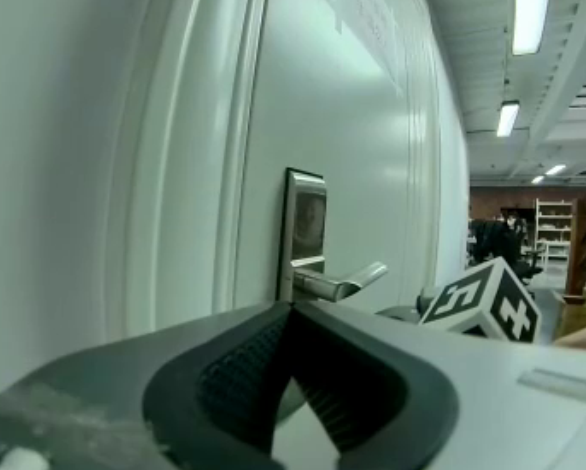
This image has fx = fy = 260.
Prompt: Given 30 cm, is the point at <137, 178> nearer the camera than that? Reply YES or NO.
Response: YES

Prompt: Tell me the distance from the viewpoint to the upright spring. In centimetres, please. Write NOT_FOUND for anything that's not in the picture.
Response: NOT_FOUND

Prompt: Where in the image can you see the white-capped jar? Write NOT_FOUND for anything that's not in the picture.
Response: NOT_FOUND

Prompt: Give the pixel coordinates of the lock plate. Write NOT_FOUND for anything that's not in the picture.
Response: <304, 228>

